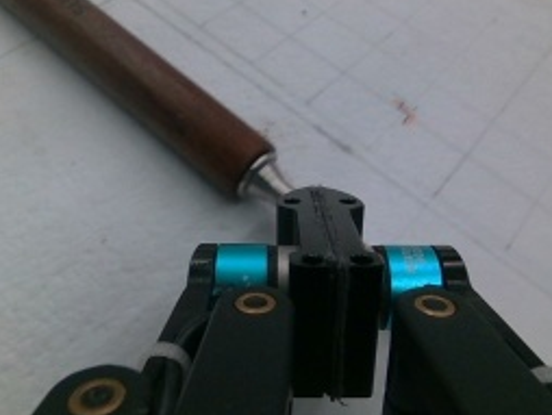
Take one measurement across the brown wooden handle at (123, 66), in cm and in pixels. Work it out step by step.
Actual span ≈ 1.8 cm
Edges: (103, 92), (142, 43)
Apparent span = √((142 - 103)² + (92 - 43)²) = 63 px
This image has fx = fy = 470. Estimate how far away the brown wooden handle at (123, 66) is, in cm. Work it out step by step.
Depth = focal length · actual span / apparent span = 470 · 1.8 / 63 = 13.4 cm
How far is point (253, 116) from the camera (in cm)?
14.2
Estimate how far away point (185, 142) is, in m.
0.124
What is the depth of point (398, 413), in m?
0.071
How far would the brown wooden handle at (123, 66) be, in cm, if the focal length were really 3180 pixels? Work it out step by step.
Depth = focal length · actual span / apparent span = 3180 · 1.8 / 63 = 90.9 cm
